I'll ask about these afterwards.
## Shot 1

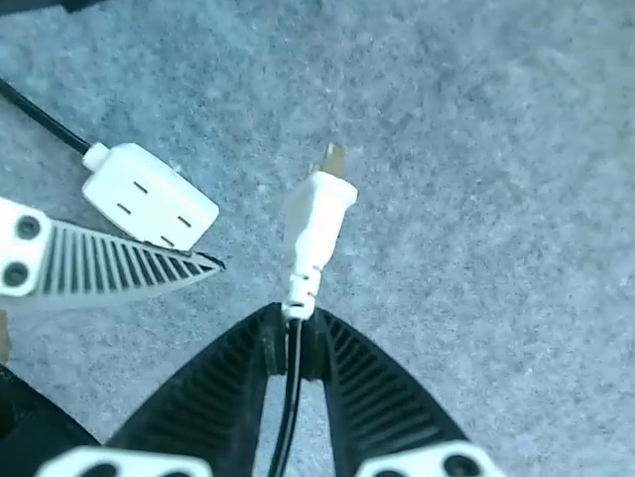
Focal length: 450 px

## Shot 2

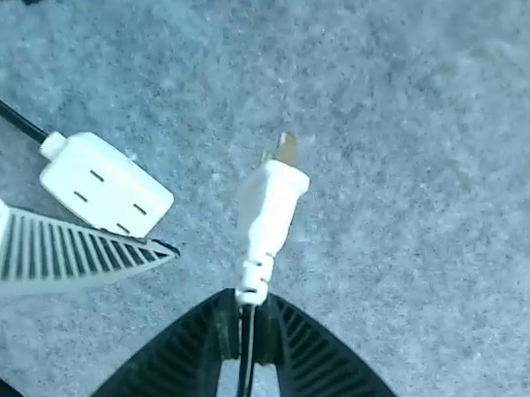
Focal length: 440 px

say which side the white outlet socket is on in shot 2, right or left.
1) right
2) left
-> 2
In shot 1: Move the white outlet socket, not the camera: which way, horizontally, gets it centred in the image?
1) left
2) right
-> 2
